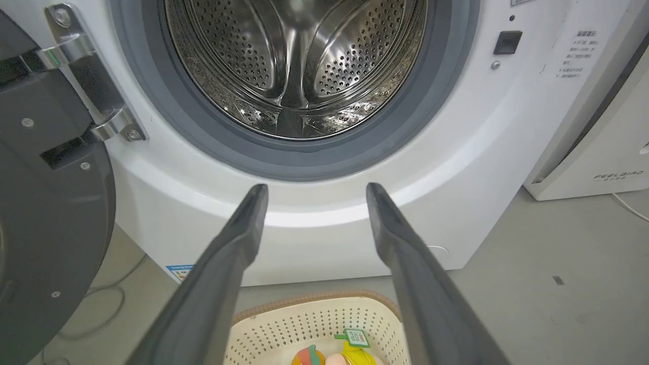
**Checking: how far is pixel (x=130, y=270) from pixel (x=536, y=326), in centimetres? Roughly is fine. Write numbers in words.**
ninety-two centimetres

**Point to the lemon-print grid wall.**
not found

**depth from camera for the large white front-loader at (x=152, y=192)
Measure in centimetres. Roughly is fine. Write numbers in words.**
thirty-three centimetres

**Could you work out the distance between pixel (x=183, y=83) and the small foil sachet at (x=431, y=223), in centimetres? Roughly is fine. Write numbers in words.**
no small foil sachet in this image

